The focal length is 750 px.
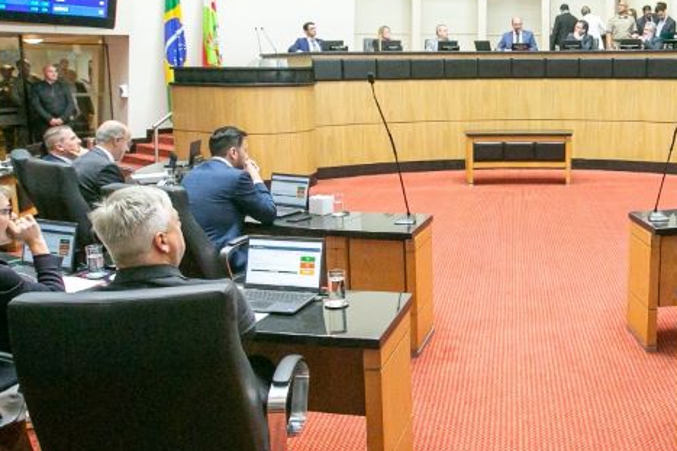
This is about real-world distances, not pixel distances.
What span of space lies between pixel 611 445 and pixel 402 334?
41.5 inches

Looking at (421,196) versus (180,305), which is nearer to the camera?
(180,305)

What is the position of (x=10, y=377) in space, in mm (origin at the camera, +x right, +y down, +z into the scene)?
(-1061, 492, 2828)

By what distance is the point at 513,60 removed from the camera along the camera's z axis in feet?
33.5

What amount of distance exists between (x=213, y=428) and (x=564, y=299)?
342 cm

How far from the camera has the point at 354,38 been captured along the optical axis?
12193 millimetres

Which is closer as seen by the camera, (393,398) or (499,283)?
(393,398)

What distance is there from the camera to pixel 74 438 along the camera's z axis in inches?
79.2

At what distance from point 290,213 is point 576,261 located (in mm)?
2436

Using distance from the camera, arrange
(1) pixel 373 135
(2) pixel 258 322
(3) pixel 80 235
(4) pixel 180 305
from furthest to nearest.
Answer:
(1) pixel 373 135 → (3) pixel 80 235 → (2) pixel 258 322 → (4) pixel 180 305

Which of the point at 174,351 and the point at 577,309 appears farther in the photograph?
the point at 577,309

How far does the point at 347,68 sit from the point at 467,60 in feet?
5.63

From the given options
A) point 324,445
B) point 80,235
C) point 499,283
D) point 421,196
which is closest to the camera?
point 324,445

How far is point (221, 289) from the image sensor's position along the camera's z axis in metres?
1.85

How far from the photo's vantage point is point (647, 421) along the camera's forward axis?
3.23m

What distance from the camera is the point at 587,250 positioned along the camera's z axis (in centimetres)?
601

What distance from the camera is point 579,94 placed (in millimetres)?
10006

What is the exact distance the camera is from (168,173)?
5.75 m

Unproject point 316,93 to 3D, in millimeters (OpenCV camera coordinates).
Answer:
(-253, -1737, 9919)

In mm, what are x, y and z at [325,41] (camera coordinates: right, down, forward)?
(-159, -2600, 10582)

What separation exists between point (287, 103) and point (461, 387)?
5912 millimetres

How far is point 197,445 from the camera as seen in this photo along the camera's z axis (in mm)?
2007

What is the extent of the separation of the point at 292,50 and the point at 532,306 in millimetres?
7062
